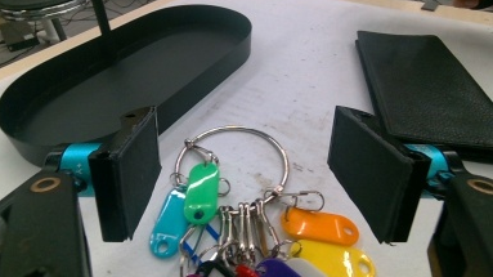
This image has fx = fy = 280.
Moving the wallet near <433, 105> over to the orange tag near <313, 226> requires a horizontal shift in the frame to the left.
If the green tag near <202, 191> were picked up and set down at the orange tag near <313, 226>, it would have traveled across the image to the right.
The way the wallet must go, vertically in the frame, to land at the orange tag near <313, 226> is down.
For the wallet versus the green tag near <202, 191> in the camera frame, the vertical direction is up.
